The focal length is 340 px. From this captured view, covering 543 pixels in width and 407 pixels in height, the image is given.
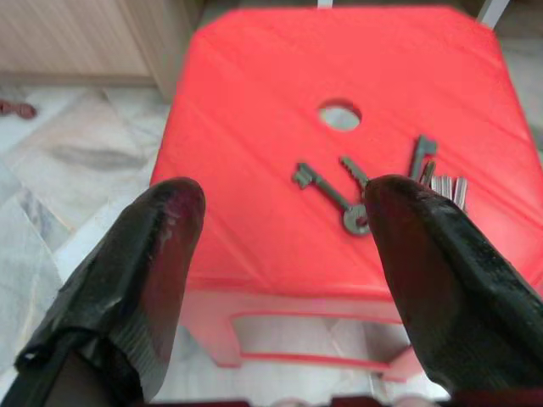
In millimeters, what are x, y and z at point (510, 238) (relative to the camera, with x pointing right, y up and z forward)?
(139, -23, 193)

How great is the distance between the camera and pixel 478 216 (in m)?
0.20

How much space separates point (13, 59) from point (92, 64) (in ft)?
0.65

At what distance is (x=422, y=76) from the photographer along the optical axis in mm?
259

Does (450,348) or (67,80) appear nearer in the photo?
(450,348)

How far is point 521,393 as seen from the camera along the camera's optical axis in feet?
0.18

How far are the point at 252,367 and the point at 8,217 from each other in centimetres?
63.3

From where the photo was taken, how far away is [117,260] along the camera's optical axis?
0.06 m

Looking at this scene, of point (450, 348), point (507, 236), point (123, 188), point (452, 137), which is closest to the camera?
point (450, 348)

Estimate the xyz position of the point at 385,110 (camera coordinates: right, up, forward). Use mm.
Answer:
(84, 64, 244)

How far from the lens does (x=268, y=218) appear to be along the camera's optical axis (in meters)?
0.21

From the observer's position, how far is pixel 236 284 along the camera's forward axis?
7.80 inches

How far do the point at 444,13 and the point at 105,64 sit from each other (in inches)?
29.24

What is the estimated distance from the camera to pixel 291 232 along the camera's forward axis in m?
0.20

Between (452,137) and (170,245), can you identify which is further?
(452,137)

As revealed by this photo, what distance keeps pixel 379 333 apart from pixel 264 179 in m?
0.47

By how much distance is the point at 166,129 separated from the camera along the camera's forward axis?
25.6cm

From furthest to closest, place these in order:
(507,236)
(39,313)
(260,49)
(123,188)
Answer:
(123,188)
(39,313)
(260,49)
(507,236)

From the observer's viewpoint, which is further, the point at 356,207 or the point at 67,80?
the point at 67,80

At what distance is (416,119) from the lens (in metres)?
0.24

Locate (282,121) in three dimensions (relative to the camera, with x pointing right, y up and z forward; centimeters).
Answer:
(0.9, 5.6, 24.7)

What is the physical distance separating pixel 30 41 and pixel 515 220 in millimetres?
943

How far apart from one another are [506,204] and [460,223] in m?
0.17
